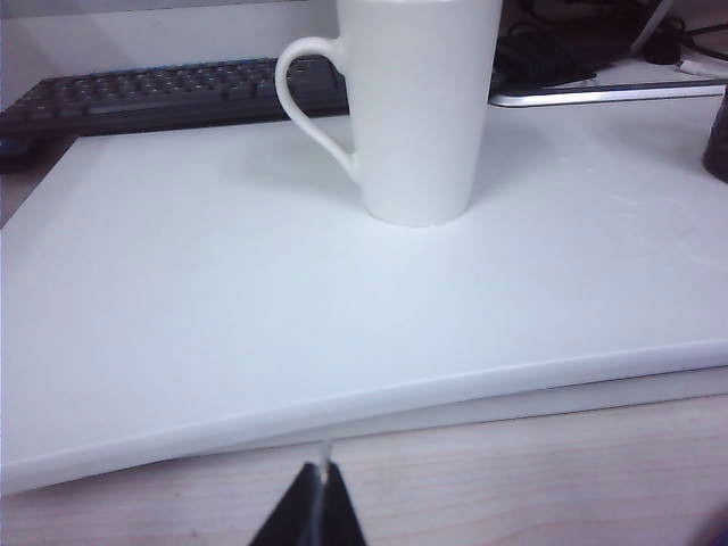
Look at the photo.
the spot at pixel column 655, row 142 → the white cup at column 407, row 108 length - 9.3 inches.
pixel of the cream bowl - Not found.
